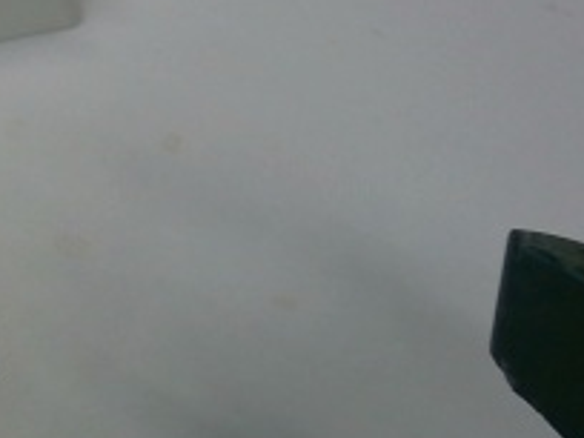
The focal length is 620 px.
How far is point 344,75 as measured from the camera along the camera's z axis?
7.95 inches

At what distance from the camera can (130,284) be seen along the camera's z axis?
15.8 cm

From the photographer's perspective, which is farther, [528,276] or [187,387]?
[187,387]

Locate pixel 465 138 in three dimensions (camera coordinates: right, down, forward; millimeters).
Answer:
(50, -24, 194)

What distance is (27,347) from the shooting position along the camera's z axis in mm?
147

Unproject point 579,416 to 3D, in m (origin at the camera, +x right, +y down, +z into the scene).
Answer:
(0.037, 0.026, 0.088)

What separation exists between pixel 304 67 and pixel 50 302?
108mm

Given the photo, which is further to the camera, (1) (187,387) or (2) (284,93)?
(2) (284,93)

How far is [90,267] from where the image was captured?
15.9 centimetres

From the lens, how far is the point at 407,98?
0.200 metres

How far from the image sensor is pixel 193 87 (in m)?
0.193

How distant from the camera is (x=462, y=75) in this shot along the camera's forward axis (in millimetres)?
207

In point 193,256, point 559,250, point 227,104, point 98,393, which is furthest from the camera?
point 227,104

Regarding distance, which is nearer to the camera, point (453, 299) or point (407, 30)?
point (453, 299)

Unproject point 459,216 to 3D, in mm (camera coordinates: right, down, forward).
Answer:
(45, -1, 180)

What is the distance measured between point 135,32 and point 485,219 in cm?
12.3

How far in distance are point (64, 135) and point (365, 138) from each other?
0.090 meters

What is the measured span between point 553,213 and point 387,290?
5.3 cm

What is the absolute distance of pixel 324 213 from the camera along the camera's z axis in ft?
0.578

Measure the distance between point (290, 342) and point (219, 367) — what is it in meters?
0.019

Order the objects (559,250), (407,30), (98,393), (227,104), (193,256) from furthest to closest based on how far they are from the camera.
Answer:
(407,30) → (227,104) → (193,256) → (98,393) → (559,250)

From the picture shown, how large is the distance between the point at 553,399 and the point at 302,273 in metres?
0.082

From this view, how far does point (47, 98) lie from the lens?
7.29 inches
